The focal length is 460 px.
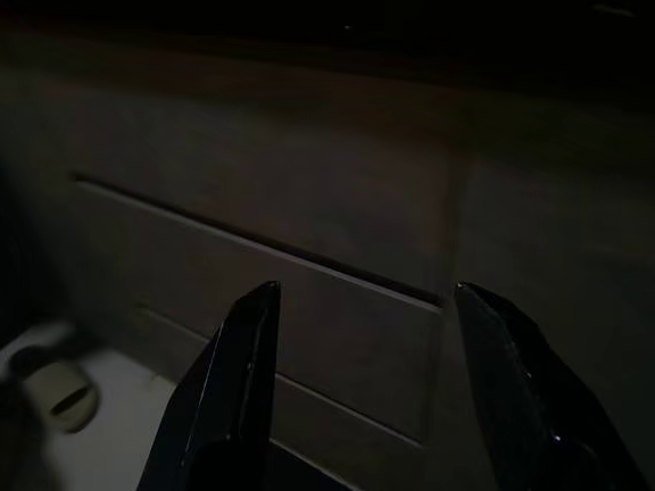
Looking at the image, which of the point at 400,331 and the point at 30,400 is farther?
the point at 30,400

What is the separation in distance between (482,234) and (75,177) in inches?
19.32

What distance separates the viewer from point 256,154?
352 mm

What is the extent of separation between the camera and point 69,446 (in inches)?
34.48

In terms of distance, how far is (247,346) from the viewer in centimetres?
8.4

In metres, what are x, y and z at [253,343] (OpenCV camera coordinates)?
(-0.014, 0.018, 0.085)

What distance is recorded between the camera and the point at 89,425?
90.1cm

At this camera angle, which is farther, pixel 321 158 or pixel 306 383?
pixel 306 383

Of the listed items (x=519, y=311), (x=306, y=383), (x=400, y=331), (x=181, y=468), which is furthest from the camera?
(x=306, y=383)

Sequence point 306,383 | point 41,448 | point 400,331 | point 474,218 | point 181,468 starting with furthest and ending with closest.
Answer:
point 41,448, point 306,383, point 400,331, point 474,218, point 181,468

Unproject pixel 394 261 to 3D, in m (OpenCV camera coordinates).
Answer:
(0.050, 0.012, 0.340)

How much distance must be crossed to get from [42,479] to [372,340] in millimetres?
776

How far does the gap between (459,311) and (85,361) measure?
1.081 meters

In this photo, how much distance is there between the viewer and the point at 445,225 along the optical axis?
29.6 cm

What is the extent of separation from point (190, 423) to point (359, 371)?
40.1 cm

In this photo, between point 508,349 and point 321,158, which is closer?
point 508,349

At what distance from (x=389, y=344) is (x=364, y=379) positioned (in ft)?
0.242

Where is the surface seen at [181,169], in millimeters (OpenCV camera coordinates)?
(-134, -70, 420)

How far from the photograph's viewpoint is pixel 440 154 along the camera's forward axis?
0.876ft

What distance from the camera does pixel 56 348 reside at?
1.035m

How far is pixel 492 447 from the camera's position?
88 millimetres

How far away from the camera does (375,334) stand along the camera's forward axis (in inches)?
15.98

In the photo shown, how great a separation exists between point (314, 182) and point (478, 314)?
24.8 cm
